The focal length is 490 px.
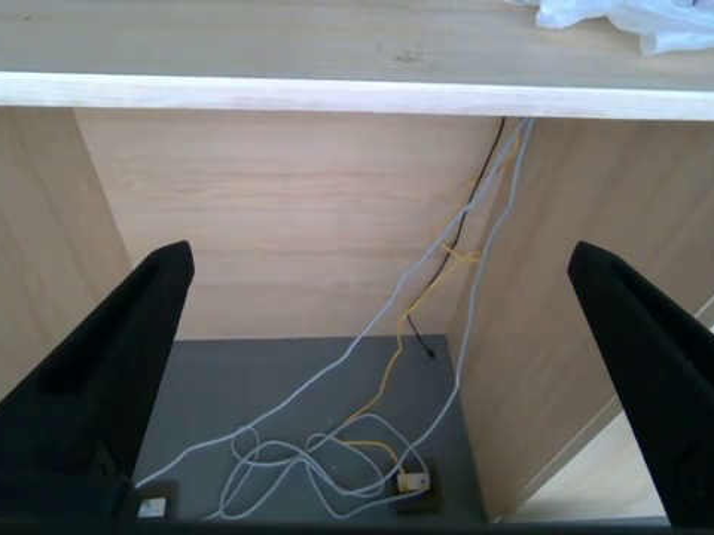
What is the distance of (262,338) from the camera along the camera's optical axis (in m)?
1.290

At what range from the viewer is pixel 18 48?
25.5 centimetres

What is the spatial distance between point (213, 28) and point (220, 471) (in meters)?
1.001

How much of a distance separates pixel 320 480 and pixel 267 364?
0.311 m

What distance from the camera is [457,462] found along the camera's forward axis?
3.693ft

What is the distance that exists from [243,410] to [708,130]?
3.363 feet

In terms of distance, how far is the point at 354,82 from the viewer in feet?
0.810

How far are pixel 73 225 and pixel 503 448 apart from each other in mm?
880

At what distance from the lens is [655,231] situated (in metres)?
0.570

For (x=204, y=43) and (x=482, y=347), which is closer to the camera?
(x=204, y=43)

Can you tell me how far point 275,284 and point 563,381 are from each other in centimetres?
64.5

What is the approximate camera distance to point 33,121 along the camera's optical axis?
69.6 centimetres

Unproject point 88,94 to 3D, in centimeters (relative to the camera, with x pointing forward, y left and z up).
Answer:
(24.0, 12.9, 8.4)

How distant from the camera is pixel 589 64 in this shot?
0.961ft

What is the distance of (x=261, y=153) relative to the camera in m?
0.892

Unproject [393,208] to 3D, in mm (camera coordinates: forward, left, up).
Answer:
(1006, -76, 117)

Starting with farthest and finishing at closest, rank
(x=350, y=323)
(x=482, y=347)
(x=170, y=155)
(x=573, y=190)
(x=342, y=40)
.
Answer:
(x=350, y=323)
(x=482, y=347)
(x=170, y=155)
(x=573, y=190)
(x=342, y=40)

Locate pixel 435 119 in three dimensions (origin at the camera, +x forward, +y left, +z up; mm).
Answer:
(866, -137, 255)

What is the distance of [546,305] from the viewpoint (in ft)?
2.652

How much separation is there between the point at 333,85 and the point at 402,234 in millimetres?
818

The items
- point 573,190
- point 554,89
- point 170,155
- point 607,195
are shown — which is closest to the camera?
point 554,89

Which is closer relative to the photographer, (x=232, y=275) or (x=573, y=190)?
(x=573, y=190)

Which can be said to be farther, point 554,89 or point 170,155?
point 170,155
